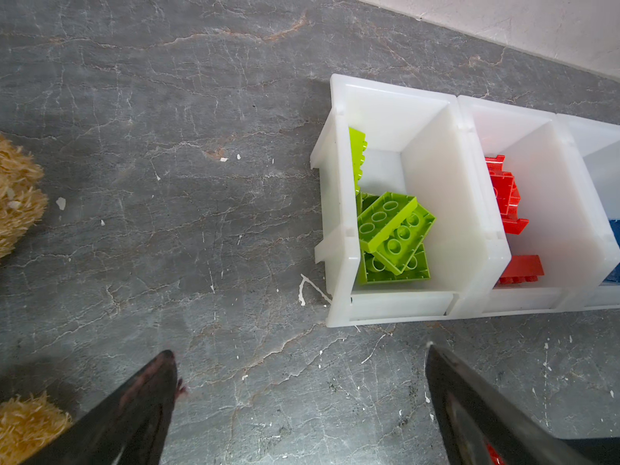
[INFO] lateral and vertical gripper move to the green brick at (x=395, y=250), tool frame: 77 millimetres to the right, 33 millimetres down
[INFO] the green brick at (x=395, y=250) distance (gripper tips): 152 millimetres
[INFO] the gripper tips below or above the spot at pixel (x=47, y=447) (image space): above
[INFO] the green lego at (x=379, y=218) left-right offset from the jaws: 65 millimetres to the right
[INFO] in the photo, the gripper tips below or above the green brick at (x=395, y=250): below
